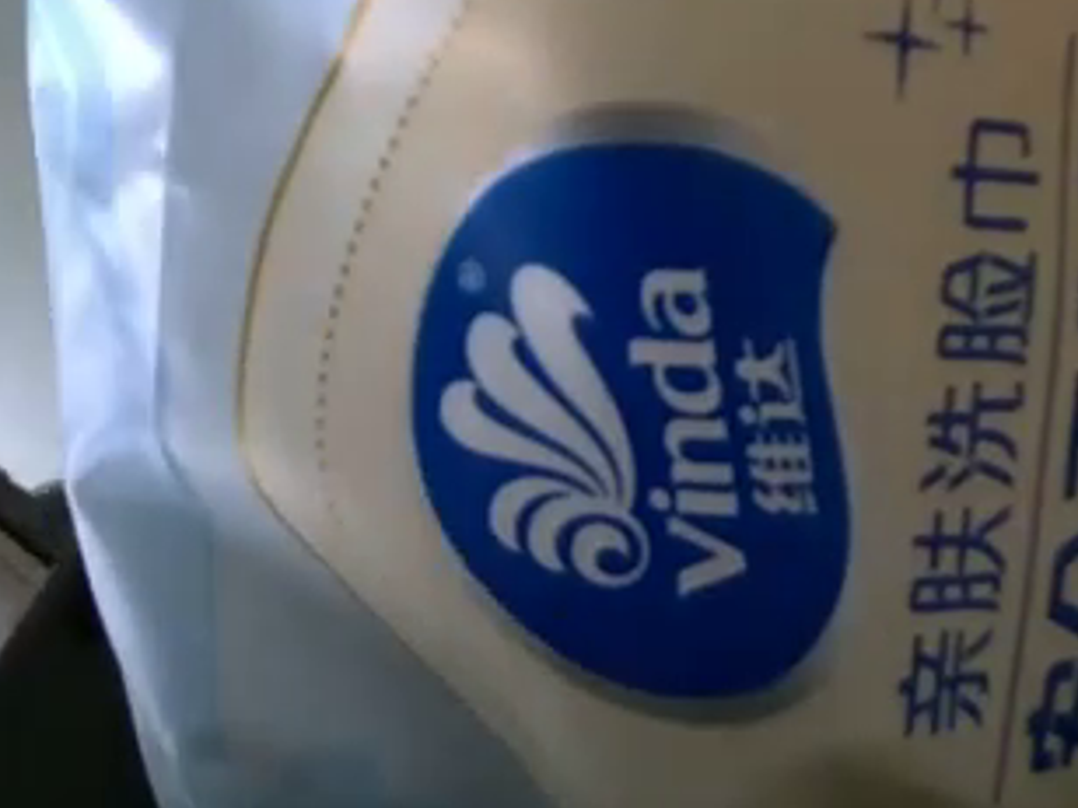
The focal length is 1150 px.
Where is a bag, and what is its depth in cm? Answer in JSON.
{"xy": [764, 131], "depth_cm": 5.9}
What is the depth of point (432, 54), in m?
0.061
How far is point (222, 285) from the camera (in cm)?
6.6
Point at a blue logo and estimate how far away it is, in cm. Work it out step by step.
Position in the image: (624, 438)
Edge pixels: (614, 121), (642, 694)
Size in the image = √((642 - 614)² + (694 - 121)²) = 574 px
True size ≈ 3.2 cm
Depth = focal length × true size / size in the image = 1150 × 3.2 / 574 = 6.4 cm
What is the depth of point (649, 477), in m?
0.063
